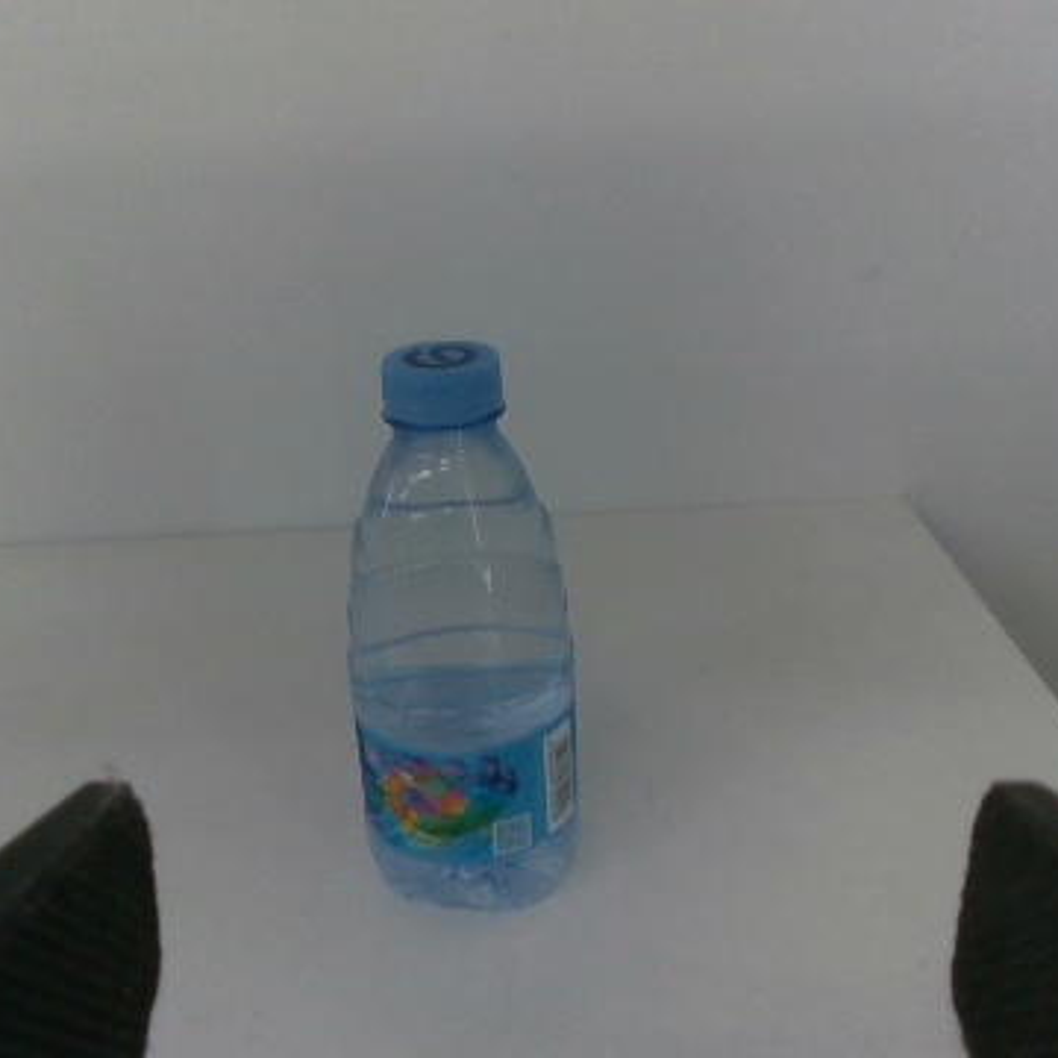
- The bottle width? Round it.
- 6 cm.
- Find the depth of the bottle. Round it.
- 36 cm.
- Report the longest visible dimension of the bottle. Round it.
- 17 cm.
